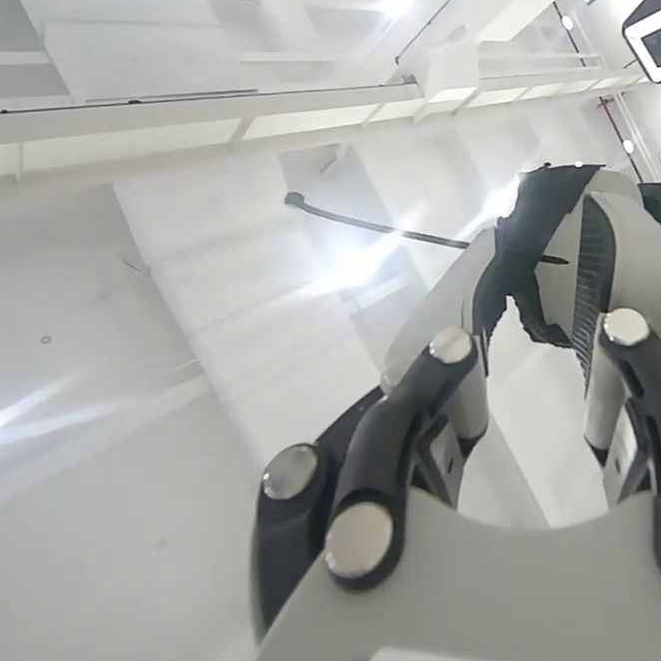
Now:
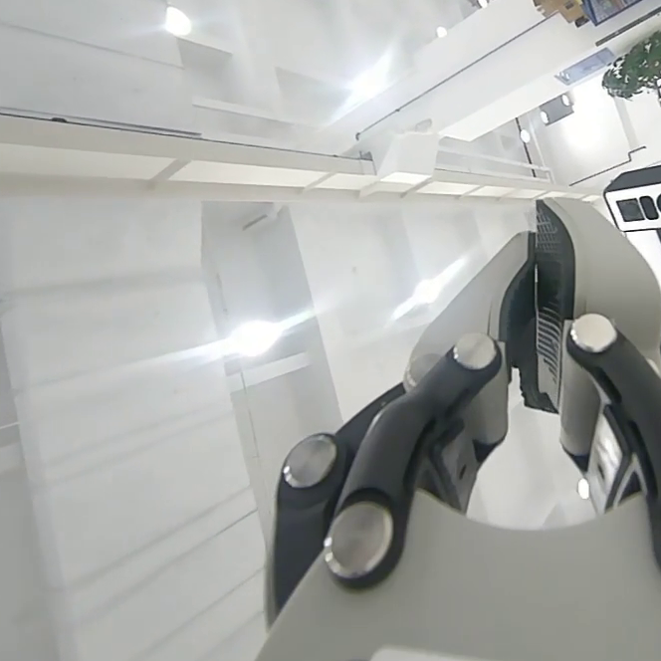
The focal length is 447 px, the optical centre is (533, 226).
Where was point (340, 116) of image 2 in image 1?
[376, 43]
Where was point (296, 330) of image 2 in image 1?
[389, 257]
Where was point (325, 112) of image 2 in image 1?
[360, 42]
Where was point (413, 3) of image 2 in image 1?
out of view
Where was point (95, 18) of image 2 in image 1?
out of view
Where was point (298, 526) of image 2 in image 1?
on the gripper
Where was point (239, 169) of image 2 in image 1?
[299, 117]
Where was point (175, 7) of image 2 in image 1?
out of view
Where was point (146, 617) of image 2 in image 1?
hidden
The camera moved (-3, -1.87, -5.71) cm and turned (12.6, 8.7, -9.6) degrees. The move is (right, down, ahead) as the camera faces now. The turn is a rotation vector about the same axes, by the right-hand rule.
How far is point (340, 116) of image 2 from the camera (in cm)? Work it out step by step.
In image 1: (376, 43)
Lens distortion: small
With the camera's turn undone = (376, 43) rotated by (-12.6, -8.7, 9.6) degrees = (335, 114)
Parallax in x = 335 - 340 = -5 px, too small to triangulate
Depth: about 572.0 cm
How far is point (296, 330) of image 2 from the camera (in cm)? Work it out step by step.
In image 1: (389, 257)
Lens distortion: small
With the camera's turn undone = (389, 257) rotated by (-12.6, -8.7, 9.6) degrees = (290, 331)
Parallax in x = 290 - 296 = -6 px, too small to triangulate
Depth: about 477.1 cm
